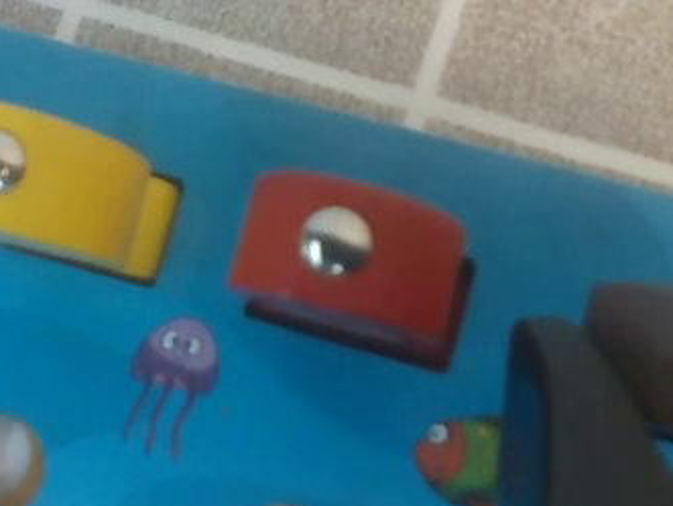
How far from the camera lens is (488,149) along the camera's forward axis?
0.148 meters

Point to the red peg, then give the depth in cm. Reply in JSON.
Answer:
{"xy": [346, 255], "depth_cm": 12.0}

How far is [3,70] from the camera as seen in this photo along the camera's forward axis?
0.154 meters

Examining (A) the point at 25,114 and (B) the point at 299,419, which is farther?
(B) the point at 299,419

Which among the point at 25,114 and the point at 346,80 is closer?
the point at 25,114

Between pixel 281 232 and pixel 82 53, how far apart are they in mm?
47

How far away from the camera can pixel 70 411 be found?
5.83 inches

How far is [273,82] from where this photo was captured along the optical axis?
0.157m

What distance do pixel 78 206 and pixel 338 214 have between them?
1.05 inches

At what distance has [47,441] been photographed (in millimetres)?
148

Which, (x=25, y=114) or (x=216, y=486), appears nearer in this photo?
(x=25, y=114)

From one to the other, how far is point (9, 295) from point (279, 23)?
4.9 cm

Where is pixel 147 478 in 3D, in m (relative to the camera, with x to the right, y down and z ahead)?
(-0.022, 0.027, 0.147)

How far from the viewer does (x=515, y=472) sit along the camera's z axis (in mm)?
117

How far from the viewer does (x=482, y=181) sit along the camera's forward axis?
0.148 m

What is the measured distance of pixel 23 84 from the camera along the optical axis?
0.503 ft

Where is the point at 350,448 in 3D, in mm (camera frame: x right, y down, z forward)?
(2, 23, 145)

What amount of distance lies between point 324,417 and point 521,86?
48 millimetres
